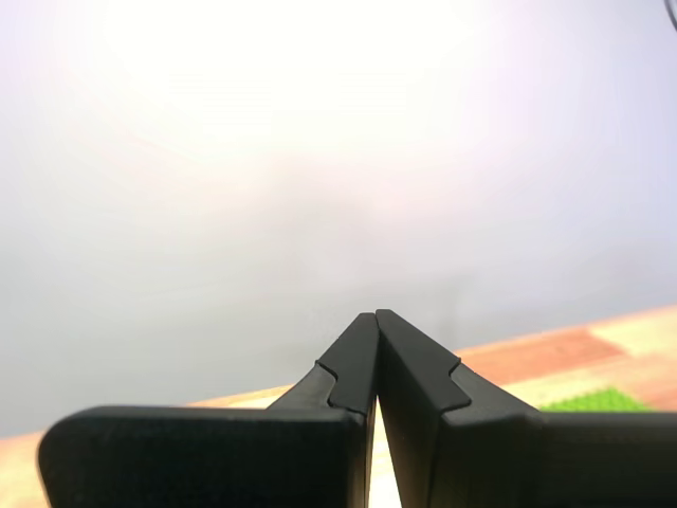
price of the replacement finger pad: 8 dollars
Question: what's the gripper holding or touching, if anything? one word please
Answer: nothing

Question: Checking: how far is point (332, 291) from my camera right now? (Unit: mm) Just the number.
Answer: 1081

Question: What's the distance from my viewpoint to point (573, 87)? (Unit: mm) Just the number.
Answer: 1146

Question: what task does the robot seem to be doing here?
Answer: it's not clear, since the gripper is just closed above a surface with no obvious task underway.

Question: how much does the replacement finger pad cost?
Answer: it costs 8 dollars.

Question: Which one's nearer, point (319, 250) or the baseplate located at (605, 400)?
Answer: baseplate located at (605, 400)

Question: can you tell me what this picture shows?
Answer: a black gripper with its fingertips together in front of a pale, blurry wall, with a wood-patterned surface and a bit of something bright green at the lower right.

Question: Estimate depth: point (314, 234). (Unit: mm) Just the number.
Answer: 1030

